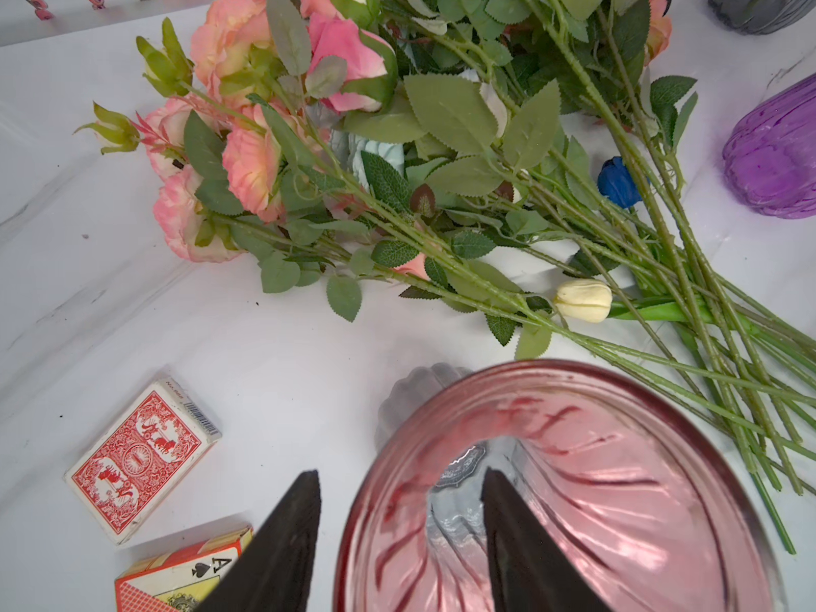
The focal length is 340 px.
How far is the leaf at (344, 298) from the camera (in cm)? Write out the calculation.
True span ≈ 3.3 cm
Opposite edges: (344, 276), (344, 318)
Span in the image = 318 - 276 = 42 px
Distance = focal length × true span / span in the image = 340 × 3.3 / 42 = 26.7 cm
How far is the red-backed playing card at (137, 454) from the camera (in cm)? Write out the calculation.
True span ≈ 6.5 cm
Opposite edges: (109, 429), (172, 487)
Span in the image = √((172 - 109)² + (487 - 429)²) = 86 px
Distance = focal length × true span / span in the image = 340 × 6.5 / 86 = 25.7 cm
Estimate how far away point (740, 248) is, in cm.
31.6
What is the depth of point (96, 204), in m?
0.309
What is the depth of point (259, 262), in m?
0.288
